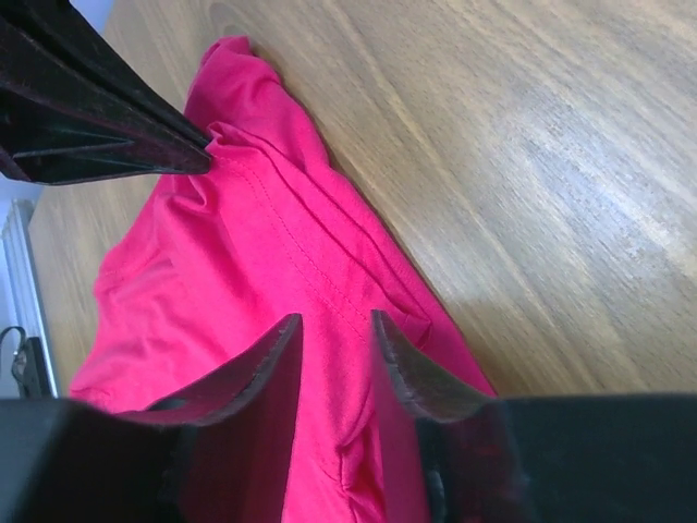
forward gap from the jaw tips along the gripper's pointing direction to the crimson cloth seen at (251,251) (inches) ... 2
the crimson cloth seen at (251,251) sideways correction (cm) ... 4 to the left
